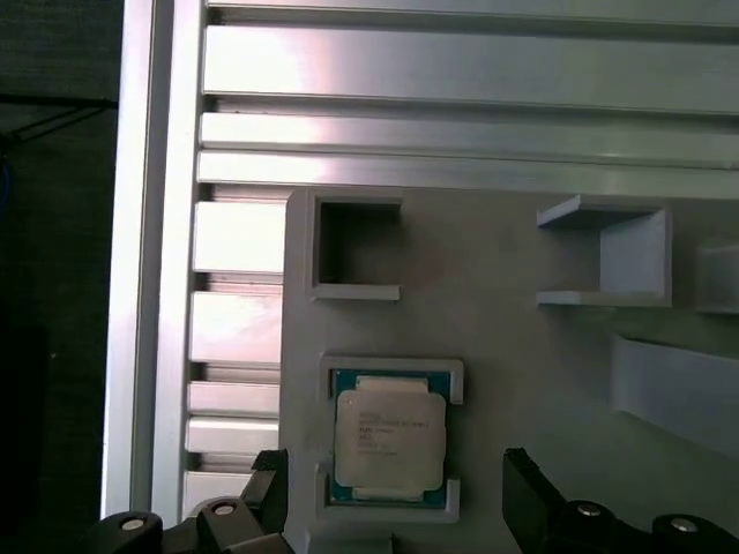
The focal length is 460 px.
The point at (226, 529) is 112 mm above the work surface.
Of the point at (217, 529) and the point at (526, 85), the point at (217, 529) is higher.
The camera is 203 mm above the work surface.
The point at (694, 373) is 53 mm above the work surface.
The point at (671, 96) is 0 mm above the work surface.
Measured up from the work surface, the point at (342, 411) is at 23 mm.
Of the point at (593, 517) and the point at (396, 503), the point at (396, 503) is lower.
